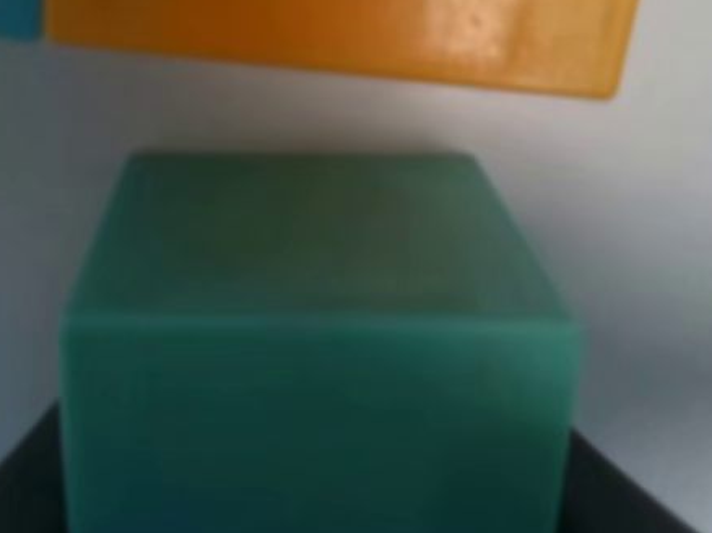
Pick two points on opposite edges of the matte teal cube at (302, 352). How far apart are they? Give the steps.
Real size ≈ 4.0 cm
Edge pixels: (60, 352), (579, 352)
Size in pixels = 579 - 60 = 519 px
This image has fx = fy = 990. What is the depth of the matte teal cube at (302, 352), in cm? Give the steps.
Depth = focal length · real size / size in pixels = 990 · 4.0 / 519 = 7.6 cm
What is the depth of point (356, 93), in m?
0.106
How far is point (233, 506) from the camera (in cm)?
8.1
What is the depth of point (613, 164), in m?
0.110
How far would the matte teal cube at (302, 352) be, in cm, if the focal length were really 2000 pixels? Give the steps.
Depth = focal length · real size / size in pixels = 2000 · 4.0 / 519 = 15.4 cm
